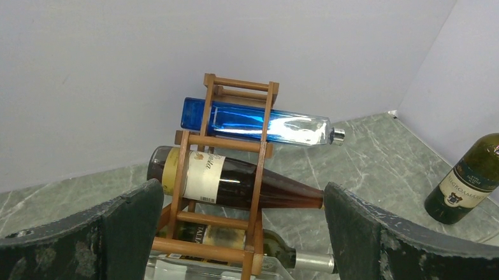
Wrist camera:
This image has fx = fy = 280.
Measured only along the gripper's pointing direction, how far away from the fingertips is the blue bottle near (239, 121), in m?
Looks like 0.291 meters.
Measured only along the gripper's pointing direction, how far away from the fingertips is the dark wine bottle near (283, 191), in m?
Looks like 0.135 meters.
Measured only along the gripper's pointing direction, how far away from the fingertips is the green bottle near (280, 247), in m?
Looks like 0.071 meters.
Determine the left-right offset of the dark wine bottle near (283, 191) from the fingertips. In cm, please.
Probably 5.0 centimeters right.
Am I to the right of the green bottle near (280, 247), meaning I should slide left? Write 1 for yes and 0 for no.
0
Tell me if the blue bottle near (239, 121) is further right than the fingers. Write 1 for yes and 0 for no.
0
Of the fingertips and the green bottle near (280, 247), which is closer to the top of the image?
The fingertips are closer to the top edge than the green bottle near (280, 247).
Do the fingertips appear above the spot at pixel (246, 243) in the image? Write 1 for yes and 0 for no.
1.
